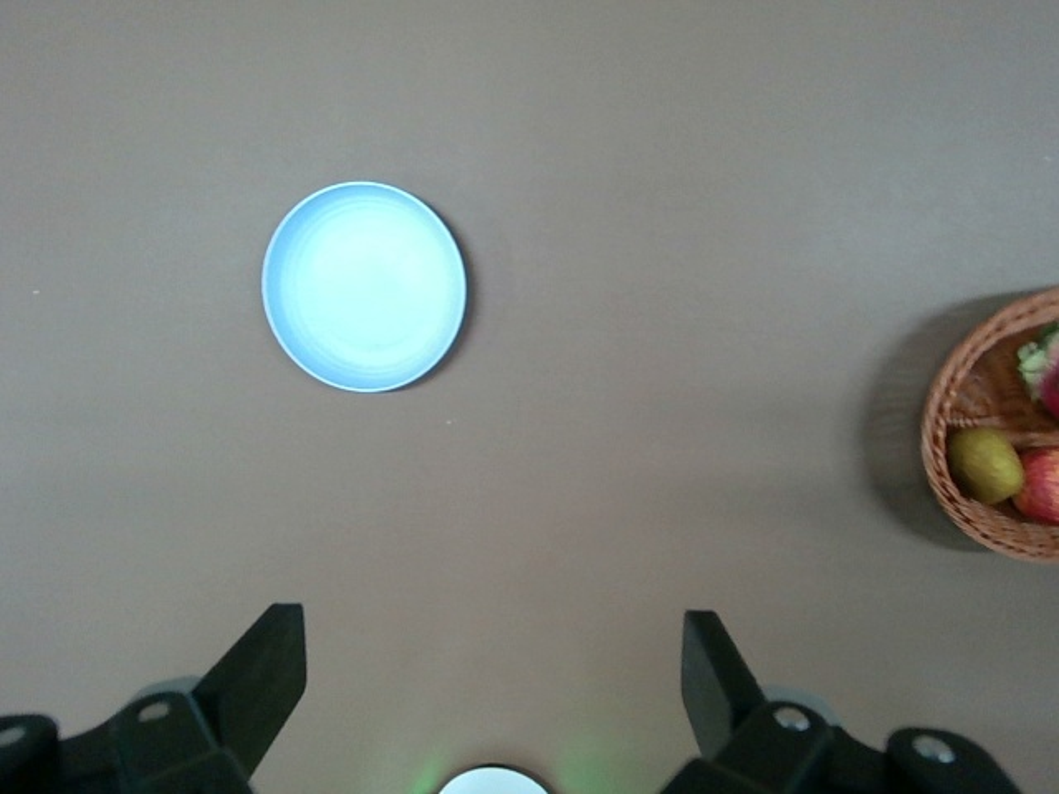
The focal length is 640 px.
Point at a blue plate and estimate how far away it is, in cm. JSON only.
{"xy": [361, 277], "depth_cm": 62.7}
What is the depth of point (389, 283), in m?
0.626
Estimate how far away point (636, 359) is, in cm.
62.6
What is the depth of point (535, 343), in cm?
63.0
